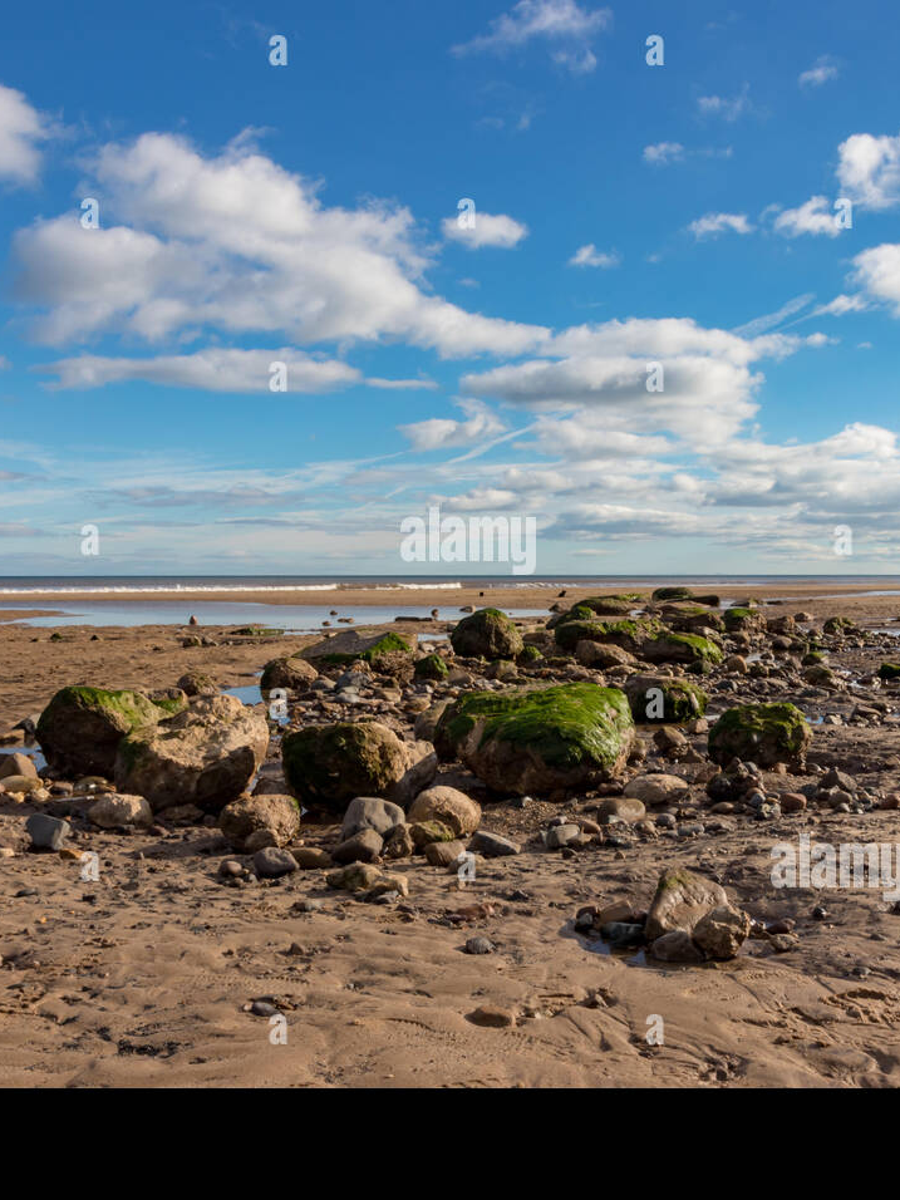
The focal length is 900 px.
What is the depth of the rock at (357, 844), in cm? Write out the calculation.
Endpoints: (333, 849), (384, 846)
Real size ≈ 37.0 cm
Size in the image = √((384 - 333)² + (849 - 846)²) = 51 px
Depth = focal length × real size / size in the image = 900 × 37.0 / 51 = 652.9 cm
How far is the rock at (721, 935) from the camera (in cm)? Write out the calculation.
Endpoints: (744, 911), (702, 954)
Real size ≈ 31.8 cm
Size in the image = √((744 - 702)² + (954 - 911)²) = 60 px
Depth = focal length × real size / size in the image = 900 × 31.8 / 60 = 477.0 cm
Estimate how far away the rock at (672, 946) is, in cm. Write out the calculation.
Endpoints: (648, 953), (701, 952)
Real size ≈ 27.8 cm
Size in the image = √((701 - 648)² + (953 - 952)²) = 53 px
Depth = focal length × real size / size in the image = 900 × 27.8 / 53 = 472.1 cm
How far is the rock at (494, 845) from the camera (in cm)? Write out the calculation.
Endpoints: (470, 838), (518, 852)
Real size ≈ 38.0 cm
Size in the image = √((518 - 470)² + (852 - 838)²) = 50 px
Depth = focal length × real size / size in the image = 900 × 38.0 / 50 = 684.0 cm
